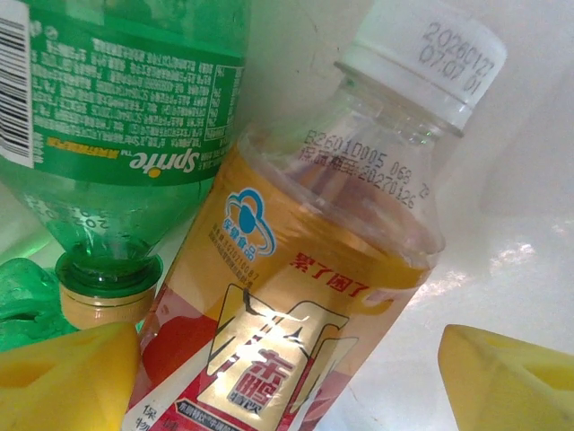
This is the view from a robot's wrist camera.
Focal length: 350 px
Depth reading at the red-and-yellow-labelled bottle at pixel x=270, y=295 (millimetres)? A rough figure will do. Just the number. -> 72
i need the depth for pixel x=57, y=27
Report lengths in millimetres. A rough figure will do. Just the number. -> 63
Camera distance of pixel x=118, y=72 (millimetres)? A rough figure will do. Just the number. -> 68
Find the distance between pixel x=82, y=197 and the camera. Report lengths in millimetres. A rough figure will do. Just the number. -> 80
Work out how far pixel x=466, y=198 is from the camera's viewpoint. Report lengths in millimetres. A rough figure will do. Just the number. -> 108
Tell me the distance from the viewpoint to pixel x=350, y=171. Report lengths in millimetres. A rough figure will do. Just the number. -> 70
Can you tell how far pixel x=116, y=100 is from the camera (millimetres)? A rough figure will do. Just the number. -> 70
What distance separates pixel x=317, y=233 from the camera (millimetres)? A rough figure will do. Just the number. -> 66
